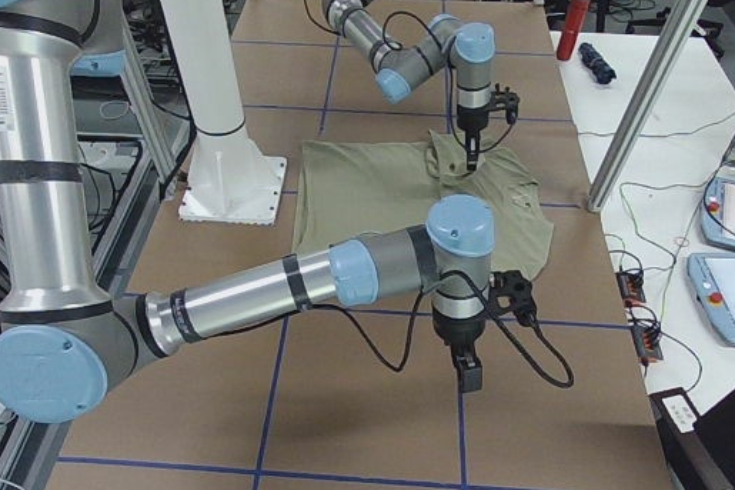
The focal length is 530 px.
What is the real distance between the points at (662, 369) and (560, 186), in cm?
57.6
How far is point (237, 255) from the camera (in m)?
1.351
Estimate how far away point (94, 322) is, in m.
0.595
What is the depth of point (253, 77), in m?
1.826
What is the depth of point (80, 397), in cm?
57.7
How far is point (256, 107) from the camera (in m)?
1.728
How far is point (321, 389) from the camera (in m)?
1.129
